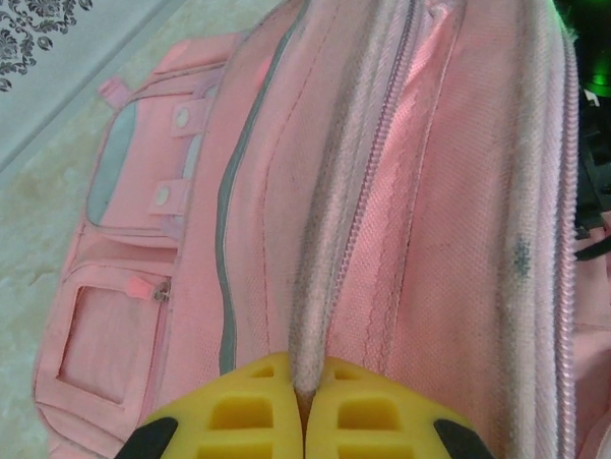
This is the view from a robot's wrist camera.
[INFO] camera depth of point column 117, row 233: 29.4 cm
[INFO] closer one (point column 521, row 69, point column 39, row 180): Point column 521, row 69
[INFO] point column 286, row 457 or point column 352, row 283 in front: Point column 286, row 457
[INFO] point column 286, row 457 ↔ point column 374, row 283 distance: 5.7 cm
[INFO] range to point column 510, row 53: 10.3 cm
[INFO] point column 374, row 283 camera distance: 10.4 cm
